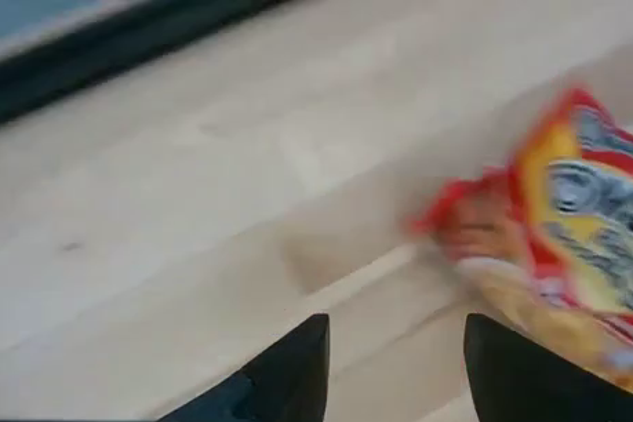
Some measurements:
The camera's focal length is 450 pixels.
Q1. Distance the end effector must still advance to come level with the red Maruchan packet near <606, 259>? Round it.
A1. 5 centimeters more.

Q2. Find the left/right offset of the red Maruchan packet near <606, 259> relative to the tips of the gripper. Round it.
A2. Approximately 8 centimeters right.

